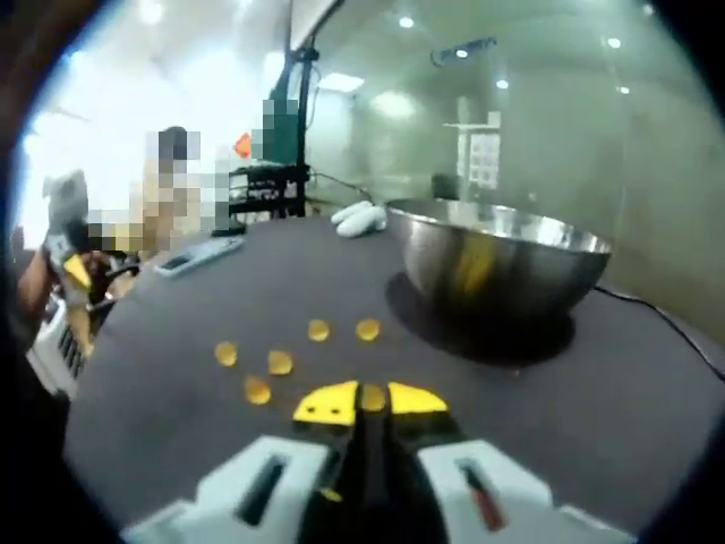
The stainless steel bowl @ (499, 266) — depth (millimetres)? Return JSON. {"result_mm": 109}
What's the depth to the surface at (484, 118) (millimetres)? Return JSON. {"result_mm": 450}
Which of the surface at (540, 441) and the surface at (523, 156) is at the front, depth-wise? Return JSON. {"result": "surface at (540, 441)"}
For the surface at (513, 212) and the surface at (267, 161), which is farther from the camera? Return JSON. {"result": "surface at (267, 161)"}
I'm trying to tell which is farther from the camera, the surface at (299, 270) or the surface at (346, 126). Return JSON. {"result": "surface at (346, 126)"}
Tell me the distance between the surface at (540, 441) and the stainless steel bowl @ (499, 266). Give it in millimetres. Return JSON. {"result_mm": 101}
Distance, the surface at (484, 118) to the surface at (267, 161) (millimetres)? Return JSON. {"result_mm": 659}
